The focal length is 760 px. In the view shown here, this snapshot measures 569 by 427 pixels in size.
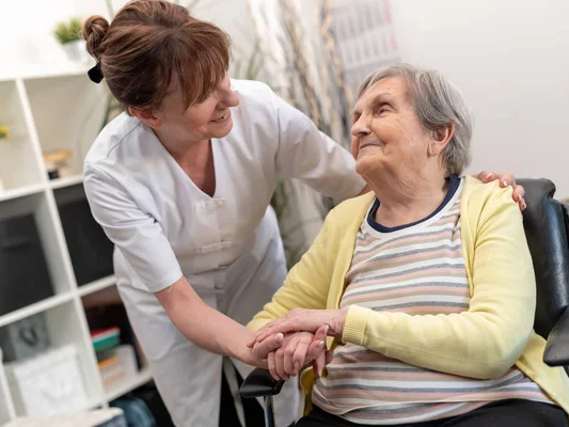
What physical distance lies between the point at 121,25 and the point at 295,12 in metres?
1.52

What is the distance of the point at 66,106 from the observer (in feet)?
11.0

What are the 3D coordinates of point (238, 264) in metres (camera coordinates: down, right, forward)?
(0.15, -0.13, 2.20)

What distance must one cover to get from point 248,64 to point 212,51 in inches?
67.0

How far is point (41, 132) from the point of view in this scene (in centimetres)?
331

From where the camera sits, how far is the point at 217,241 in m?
2.05

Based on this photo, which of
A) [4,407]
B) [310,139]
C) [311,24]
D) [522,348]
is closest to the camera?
[522,348]

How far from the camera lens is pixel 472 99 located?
2771mm

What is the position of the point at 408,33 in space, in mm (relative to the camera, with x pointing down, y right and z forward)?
(-674, 464, 2853)

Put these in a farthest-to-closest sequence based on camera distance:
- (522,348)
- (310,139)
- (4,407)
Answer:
1. (4,407)
2. (310,139)
3. (522,348)

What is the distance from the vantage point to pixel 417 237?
1646 mm

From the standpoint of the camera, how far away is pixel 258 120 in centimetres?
197

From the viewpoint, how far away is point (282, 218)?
11.1 feet

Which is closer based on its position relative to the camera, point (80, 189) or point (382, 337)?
point (382, 337)

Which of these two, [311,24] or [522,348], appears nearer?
[522,348]

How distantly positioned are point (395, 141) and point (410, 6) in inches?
52.4

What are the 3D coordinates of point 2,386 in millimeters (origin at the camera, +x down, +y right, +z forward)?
(612, -995, 2674)

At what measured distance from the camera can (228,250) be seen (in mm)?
2104

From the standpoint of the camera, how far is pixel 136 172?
1890 millimetres

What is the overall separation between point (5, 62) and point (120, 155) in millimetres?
1539

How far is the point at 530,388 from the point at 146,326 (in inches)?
44.8

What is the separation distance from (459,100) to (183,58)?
622mm

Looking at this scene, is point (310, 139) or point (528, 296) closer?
point (528, 296)
